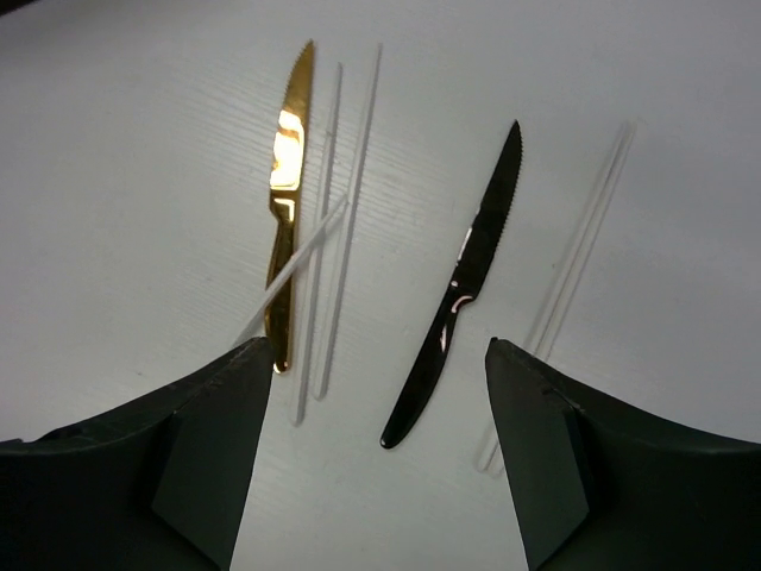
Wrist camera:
Sliding the gold knife seen at column 289, row 149 toward the black knife seen at column 482, row 238? Push it right or left, as the camera sees it? right
In this photo, which way should my eyes move to go from the gold knife seen at column 289, row 149 to the black knife seen at column 482, row 238, left or right? right
